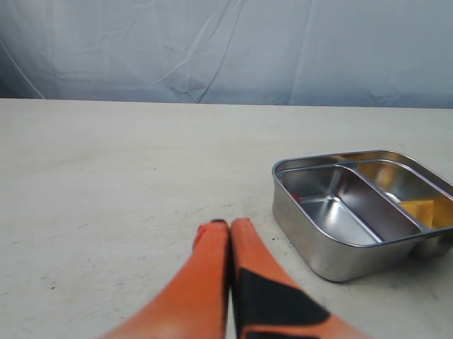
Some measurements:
How much approach distance remains between the fingertips and the cheese at <417, 210>?
approx. 26.0 cm

Right or left: which way to slide the gripper toward the cheese at <417, 210>?
right

